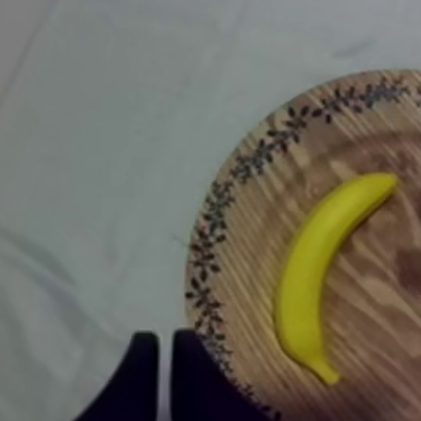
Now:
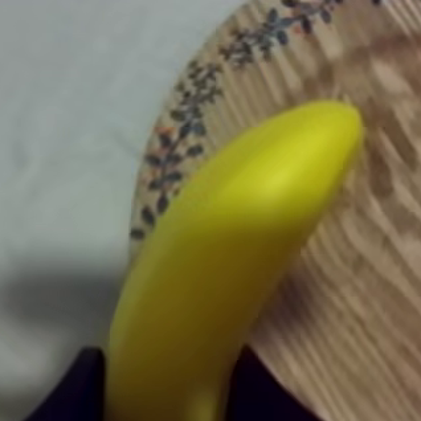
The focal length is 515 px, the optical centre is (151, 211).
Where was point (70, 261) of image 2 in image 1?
[150, 321]
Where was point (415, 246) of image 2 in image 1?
[374, 282]
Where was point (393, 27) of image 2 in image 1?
[342, 136]
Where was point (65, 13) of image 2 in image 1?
[133, 156]
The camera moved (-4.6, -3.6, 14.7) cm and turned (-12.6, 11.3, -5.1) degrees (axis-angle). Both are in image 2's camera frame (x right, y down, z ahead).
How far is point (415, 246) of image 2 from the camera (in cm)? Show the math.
Same point in image 1: (374, 282)
Lens distortion: too large to triangulate
Depth: about 24.5 cm
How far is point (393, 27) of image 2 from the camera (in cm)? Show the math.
Same point in image 1: (342, 136)
Lens distortion: too large to triangulate
Depth: about 24.2 cm
